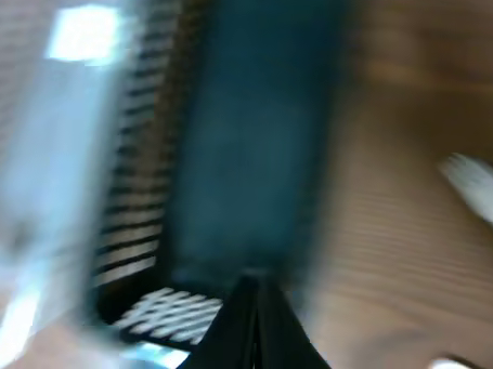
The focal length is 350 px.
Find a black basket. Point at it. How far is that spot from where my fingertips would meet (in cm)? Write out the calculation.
Where the fingertips would meet: at (253, 301), depth ~ 9.5 cm
Black basket: at (225, 103), depth ~ 28.5 cm
Ahead = object depth - fingertip depth = 28.5 - 9.5 = 19.0 cm
Right of the fingertips ~ -2.3 cm
Down from the fingertips ~ -9.1 cm
Total distance = sqrt(ahead**2 + right**2 + down**2) = sqrt(19.0**2 + (-2.3)**2 + (-9.1)**2) = 21.2 cm
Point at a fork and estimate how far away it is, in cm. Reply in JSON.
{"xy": [492, 197], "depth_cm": 26.5}
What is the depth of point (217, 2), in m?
0.291
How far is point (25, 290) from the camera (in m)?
0.284
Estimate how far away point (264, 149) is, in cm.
28.0
